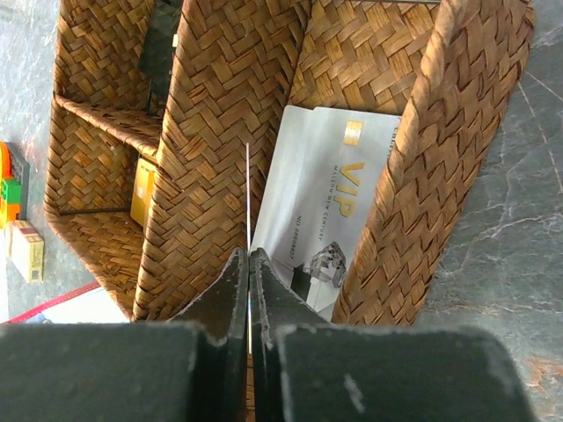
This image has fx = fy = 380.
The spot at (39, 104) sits 0.51 m from the camera.
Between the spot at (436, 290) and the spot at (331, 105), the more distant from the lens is the spot at (331, 105).
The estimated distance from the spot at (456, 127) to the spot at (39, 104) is 0.57 m.
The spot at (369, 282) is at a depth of 0.12 m.
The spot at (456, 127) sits 0.12 m from the camera.
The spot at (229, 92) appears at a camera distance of 0.19 m.
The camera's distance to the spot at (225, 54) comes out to 0.18 m.
